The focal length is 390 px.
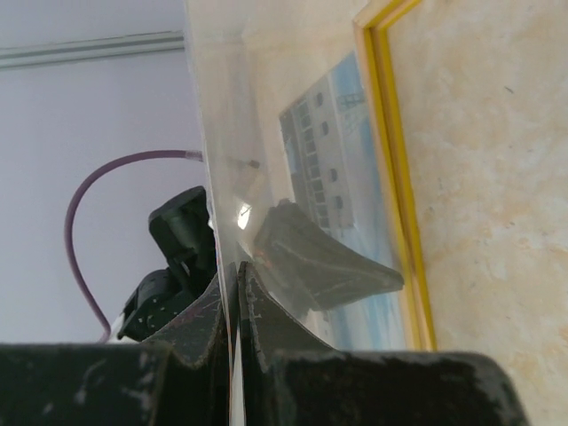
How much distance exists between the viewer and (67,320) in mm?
728

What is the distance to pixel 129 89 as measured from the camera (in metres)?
0.786

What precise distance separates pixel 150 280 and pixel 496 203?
32.9 cm

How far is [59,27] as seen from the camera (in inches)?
27.43

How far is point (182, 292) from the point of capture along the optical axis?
1.257 feet

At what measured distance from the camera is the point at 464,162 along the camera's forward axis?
29.3cm

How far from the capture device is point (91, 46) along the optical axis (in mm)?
750

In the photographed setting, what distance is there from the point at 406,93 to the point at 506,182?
120mm

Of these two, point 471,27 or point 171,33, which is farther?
point 171,33

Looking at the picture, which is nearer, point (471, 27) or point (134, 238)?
point (471, 27)

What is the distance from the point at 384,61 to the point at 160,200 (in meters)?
0.575

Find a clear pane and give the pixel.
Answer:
[227,134]

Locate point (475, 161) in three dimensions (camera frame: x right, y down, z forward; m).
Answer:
(0.134, -0.036, 0.284)

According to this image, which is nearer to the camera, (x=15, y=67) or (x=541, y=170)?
(x=541, y=170)

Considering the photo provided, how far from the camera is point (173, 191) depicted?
80.1 centimetres

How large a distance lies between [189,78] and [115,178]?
270 millimetres

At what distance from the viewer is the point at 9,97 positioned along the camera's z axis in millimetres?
721

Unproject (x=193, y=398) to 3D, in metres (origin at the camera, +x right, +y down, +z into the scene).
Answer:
(-0.011, 0.023, 0.047)
